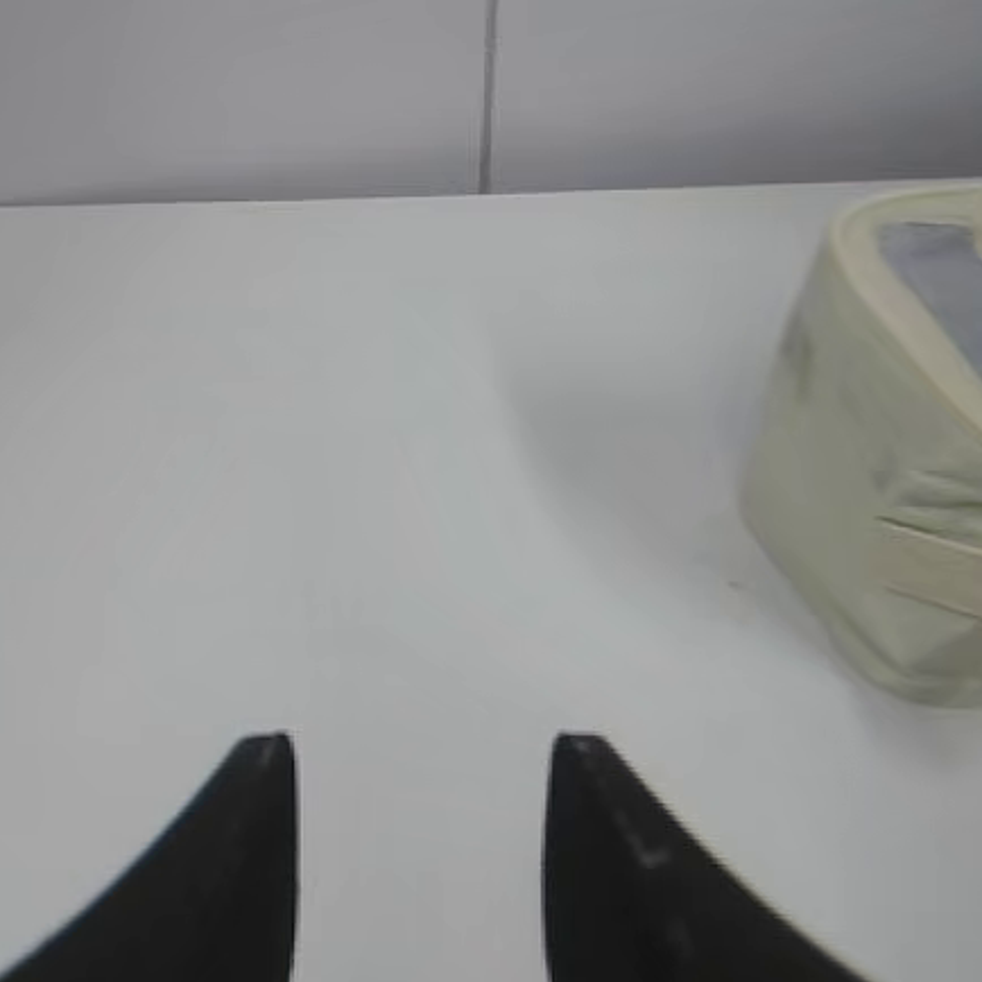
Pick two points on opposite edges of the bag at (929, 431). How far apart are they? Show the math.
True size ≈ 19.8 cm
Edges: (929, 191), (929, 702)
Apparent size = 702 − 191 = 511 px
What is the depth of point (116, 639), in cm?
45.8
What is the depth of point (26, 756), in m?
0.417
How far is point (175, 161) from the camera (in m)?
0.713
